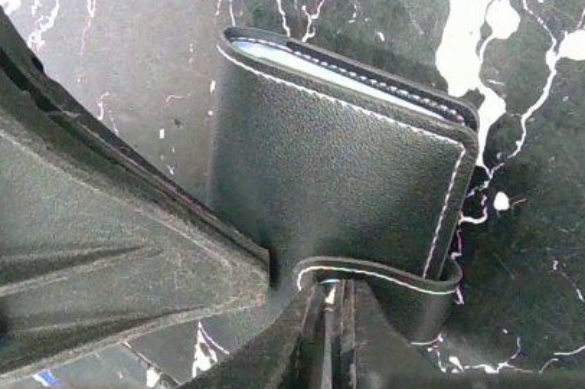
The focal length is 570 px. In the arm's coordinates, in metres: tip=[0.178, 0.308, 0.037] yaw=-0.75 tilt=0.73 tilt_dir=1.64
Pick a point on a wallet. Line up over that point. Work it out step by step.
Wallet: pixel (342, 162)
Where the gripper would land: (334, 286)
Offset right in the image ≈ 0.000 m
Offset up in the image ≈ 0.034 m
Image right, in the arm's axes = (cos(yaw), sin(yaw)) = (cos(-0.75), sin(-0.75)) = (0.732, -0.682)
Image up, in the arm's axes = (-sin(yaw), cos(yaw)) = (0.682, 0.732)
Move = offset right × image right + offset up × image up = 0.000 × (0.732, -0.682) + 0.034 × (0.682, 0.732) = (0.023, 0.025) m
Goal = tip + move = (0.178, 0.308) + (0.023, 0.025) = (0.201, 0.333) m
Length of the move = √(0.023² + 0.025²) = 0.034 m
Lined up before the move (within 0.02 m)? 0.034 ≥ 0.02, so no
